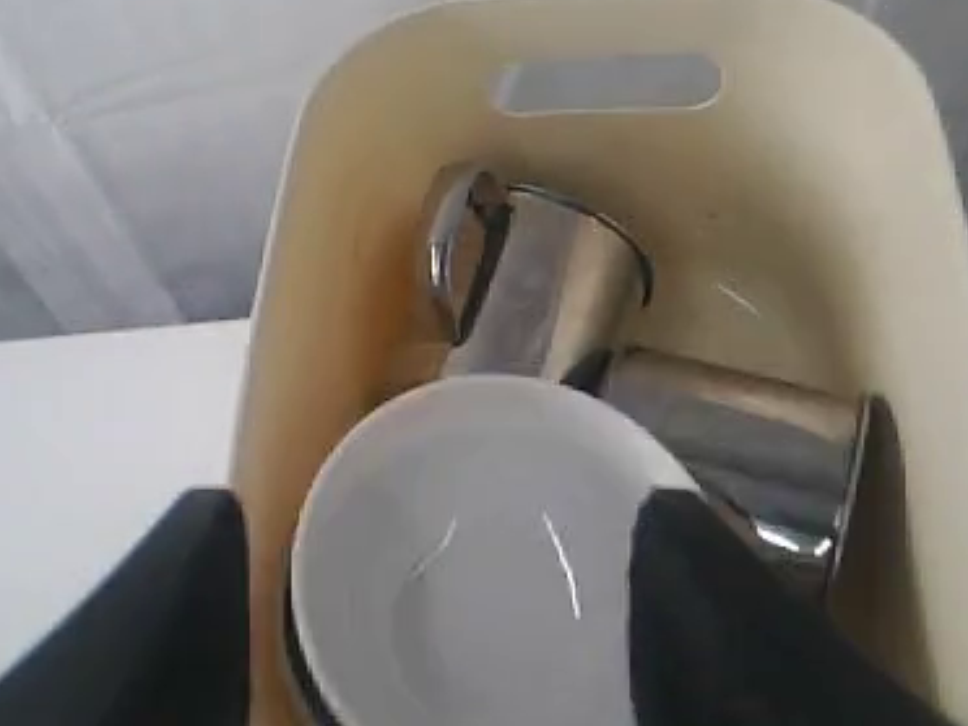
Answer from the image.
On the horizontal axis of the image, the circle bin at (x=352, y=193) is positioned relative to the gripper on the left.
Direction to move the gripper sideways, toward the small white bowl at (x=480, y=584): right.
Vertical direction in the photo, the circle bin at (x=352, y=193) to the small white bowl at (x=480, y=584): down.
